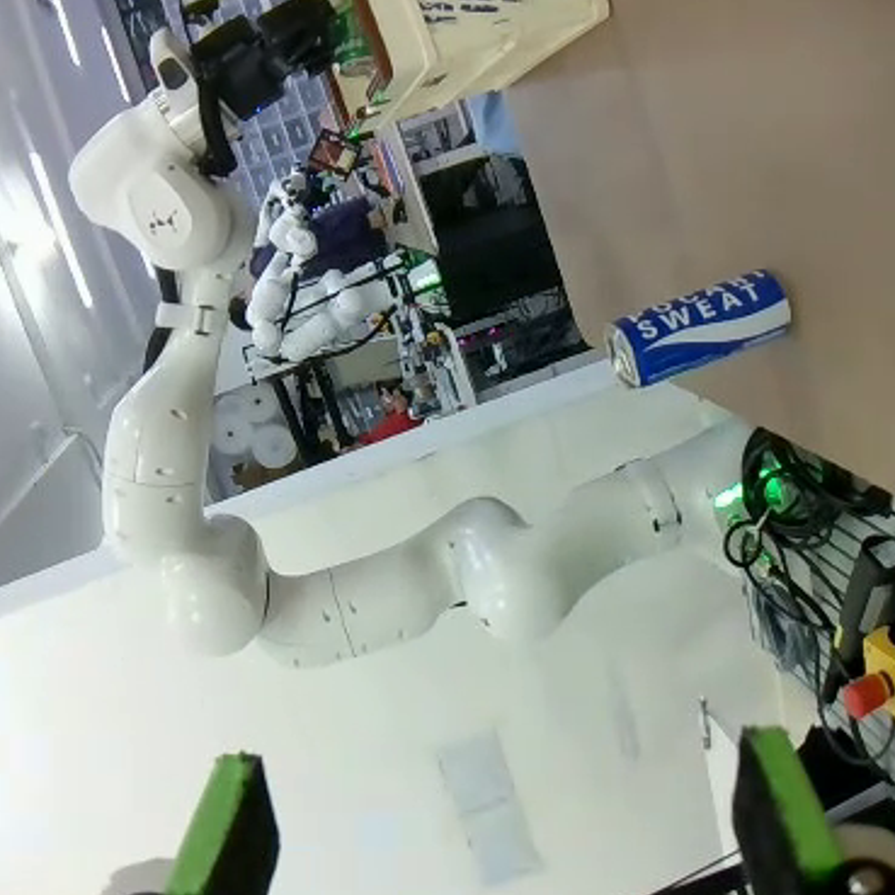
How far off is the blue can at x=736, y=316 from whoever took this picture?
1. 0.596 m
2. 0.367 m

1

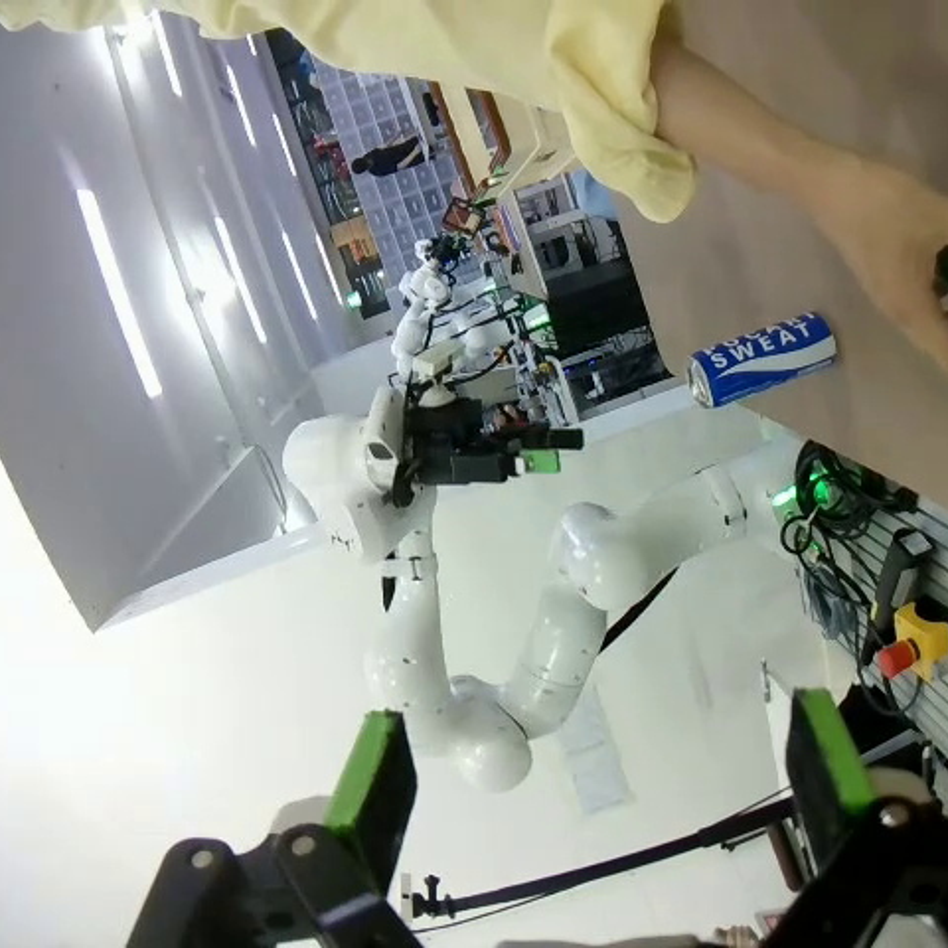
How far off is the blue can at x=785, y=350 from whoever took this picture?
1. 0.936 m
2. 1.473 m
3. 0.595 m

3

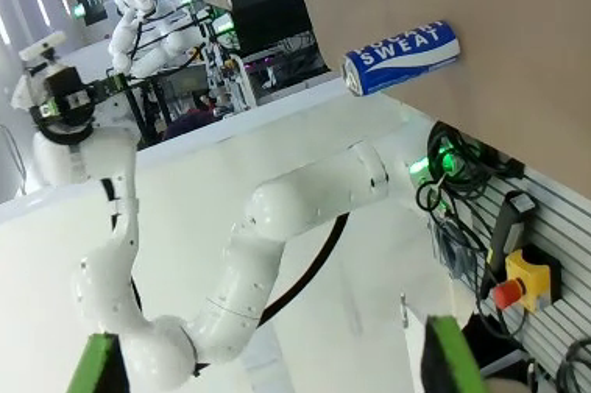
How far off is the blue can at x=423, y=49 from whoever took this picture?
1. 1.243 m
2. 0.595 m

2

